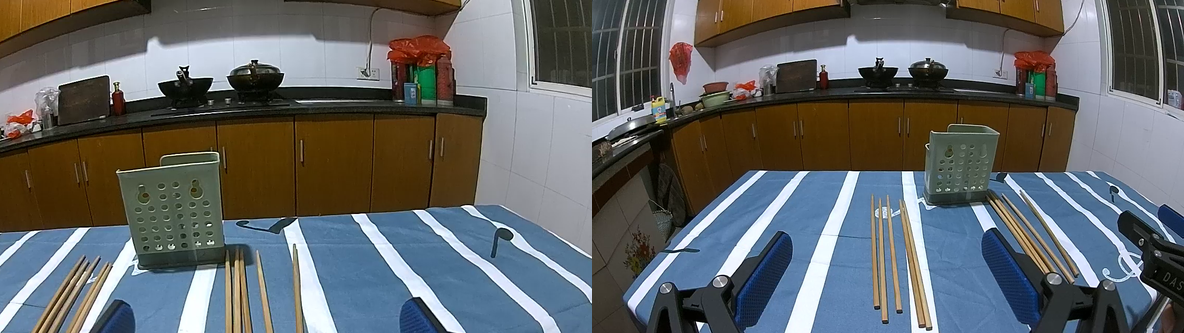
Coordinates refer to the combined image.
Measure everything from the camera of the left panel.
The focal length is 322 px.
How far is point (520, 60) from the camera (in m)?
1.183
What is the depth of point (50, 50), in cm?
174.1
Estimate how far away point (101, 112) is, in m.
1.895
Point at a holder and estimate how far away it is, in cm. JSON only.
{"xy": [178, 213], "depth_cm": 40.9}
